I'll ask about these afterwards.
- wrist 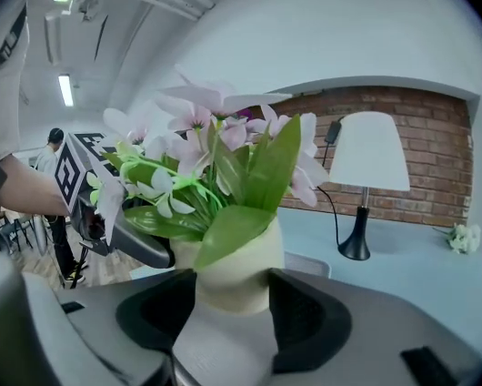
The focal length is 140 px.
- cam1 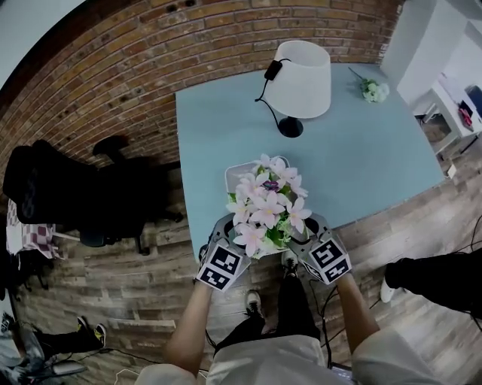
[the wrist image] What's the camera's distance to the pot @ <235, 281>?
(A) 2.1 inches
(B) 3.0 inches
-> B
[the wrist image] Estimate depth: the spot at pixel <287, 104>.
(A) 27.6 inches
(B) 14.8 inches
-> A
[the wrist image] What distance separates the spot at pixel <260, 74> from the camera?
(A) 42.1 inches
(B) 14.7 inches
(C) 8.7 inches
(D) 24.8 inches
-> D
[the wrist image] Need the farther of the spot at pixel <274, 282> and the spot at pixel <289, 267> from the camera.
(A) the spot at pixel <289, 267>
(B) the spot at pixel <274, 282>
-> A
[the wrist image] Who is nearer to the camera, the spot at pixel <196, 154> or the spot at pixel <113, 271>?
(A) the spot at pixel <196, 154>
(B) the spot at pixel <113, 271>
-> A
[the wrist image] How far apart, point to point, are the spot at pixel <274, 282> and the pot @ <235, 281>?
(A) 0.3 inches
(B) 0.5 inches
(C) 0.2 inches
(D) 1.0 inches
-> D
